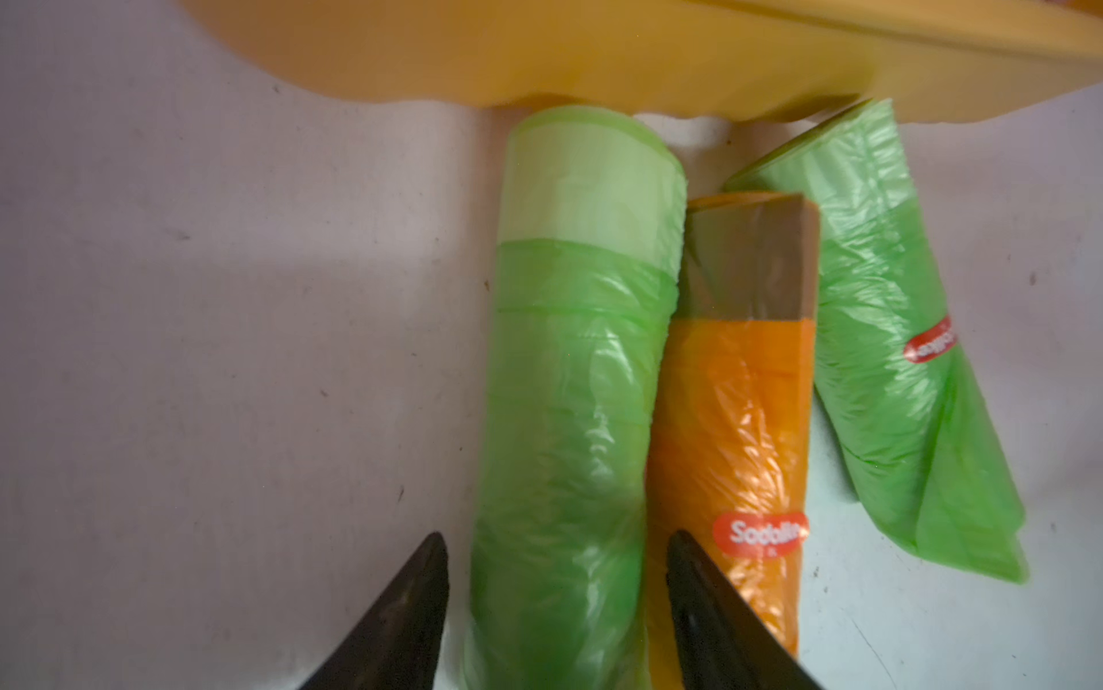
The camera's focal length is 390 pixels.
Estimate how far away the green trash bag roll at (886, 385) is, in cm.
12.3
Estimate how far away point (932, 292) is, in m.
0.120
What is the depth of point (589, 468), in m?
0.083
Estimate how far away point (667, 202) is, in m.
0.092
